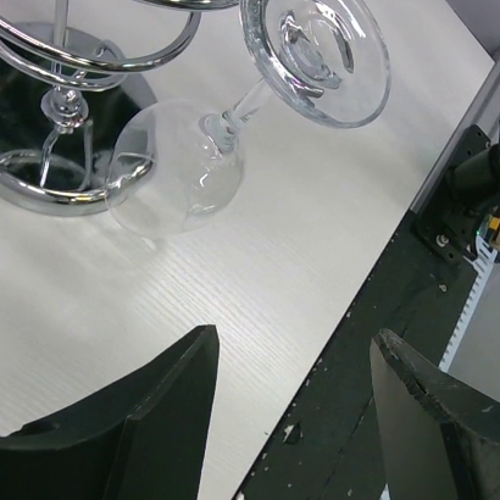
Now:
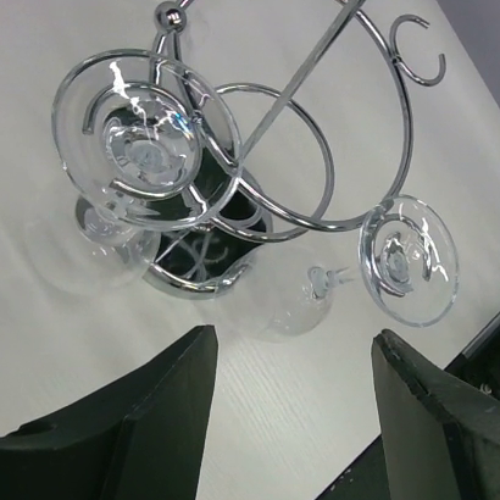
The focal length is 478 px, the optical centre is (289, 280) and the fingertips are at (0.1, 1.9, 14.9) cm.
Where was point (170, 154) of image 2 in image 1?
out of view
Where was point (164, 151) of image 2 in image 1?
out of view
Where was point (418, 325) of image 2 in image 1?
[354, 124]
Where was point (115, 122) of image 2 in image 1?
out of view
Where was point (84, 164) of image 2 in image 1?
out of view
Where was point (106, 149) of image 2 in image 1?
out of view
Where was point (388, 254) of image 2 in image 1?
[289, 45]
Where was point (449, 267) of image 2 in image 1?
[373, 44]
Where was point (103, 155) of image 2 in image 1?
out of view
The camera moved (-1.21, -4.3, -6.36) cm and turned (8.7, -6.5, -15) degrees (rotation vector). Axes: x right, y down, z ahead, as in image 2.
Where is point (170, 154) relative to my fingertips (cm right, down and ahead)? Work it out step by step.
Match in image 1: out of view, so can't triangulate
Depth ≈ 18.0 cm
Right of the camera = (x − centre x) × depth ÷ focal length = (170 − 289) × 18.0 ÷ 478 = -4.5 cm
Down from the camera = (y − centre y) × depth ÷ focal length = (154 − 280) × 18.0 ÷ 478 = -4.7 cm
From the fingertips = (right, down, depth) − fingertips = (-4.5, -4.7, 18.0) − (0.1, 1.9, 14.9) = (-4.6, -6.6, 3.1) cm
Would closing now pinch that exact spot? no
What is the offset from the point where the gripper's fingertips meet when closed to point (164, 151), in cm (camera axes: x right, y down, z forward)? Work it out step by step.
Match in image 1: out of view, so can't triangulate
Depth ≈ 17.9 cm
Right of the camera = (x − centre x) × depth ÷ focal length = (164 − 289) × 17.9 ÷ 478 = -4.7 cm
Down from the camera = (y − centre y) × depth ÷ focal length = (151 − 280) × 17.9 ÷ 478 = -4.8 cm
From the fingertips = (right, down, depth) − fingertips = (-4.7, -4.8, 17.9) − (0.1, 1.9, 14.9) = (-4.8, -6.7, 3.0) cm
Would closing now pinch that exact spot? no
